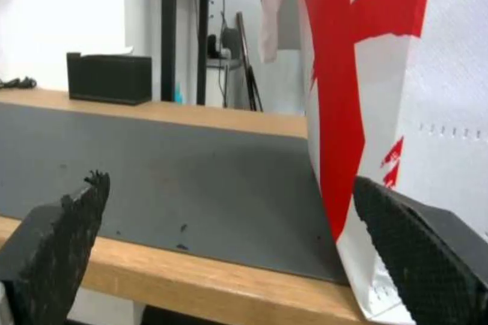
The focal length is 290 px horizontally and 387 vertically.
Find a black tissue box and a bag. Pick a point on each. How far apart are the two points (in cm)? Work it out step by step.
Black tissue box: pixel (104, 78), depth ≈ 78.6 cm
Bag: pixel (398, 39), depth ≈ 17.1 cm
Difference in the image plane ≈ 42.2 cm
Depth difference = 78.6 - 17.1 = 61.5 cm
Straight-line distance = √(difference in the image plane² + depth difference²) = √(42.2² + 61.5²) = 74.6 cm
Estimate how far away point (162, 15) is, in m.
0.97
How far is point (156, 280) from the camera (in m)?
0.24
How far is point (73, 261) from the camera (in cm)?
9.7
